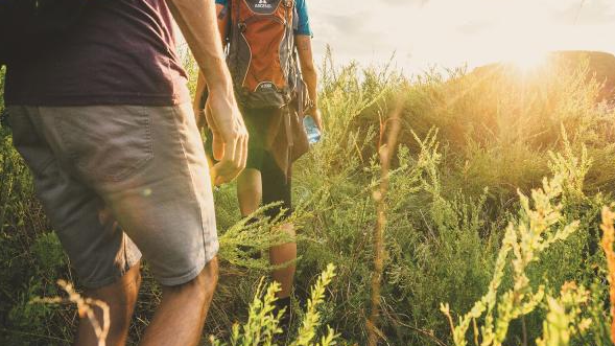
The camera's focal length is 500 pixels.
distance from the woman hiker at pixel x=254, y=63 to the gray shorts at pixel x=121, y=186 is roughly ninety-one centimetres
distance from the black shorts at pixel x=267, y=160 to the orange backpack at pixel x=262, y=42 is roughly forty-seven centimetres
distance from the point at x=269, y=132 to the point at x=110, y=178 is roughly ninety-one centimetres
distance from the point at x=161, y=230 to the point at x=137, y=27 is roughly forty-four centimetres
